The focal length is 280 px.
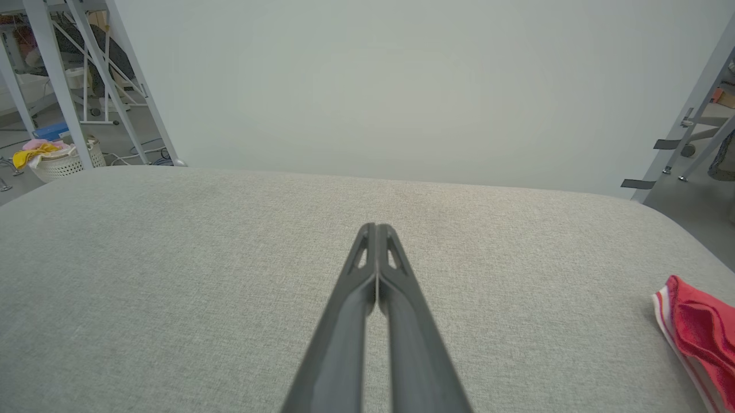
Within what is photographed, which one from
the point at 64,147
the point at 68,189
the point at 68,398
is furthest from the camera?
the point at 64,147

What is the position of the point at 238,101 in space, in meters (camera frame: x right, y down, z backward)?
(-0.307, -0.250, -0.666)

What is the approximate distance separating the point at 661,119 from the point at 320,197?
0.647m

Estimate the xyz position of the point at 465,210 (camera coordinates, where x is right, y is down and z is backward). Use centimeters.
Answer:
(13.1, 0.7, -37.2)

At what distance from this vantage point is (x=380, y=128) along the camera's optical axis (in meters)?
0.632

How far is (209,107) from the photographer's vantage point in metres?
0.693

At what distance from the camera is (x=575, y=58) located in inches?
18.89

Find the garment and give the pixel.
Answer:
(698, 330)

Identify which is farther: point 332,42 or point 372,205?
point 332,42

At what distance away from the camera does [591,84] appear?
0.497 m

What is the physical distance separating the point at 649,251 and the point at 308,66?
0.629m

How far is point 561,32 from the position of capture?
18.25 inches

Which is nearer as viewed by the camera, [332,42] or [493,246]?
[493,246]

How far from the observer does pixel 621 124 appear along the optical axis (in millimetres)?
524

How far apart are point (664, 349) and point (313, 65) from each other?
653 mm

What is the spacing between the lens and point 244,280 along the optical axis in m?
0.274

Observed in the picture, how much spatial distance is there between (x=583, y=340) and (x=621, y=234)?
0.191 metres

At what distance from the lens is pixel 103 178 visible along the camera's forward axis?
1.584ft
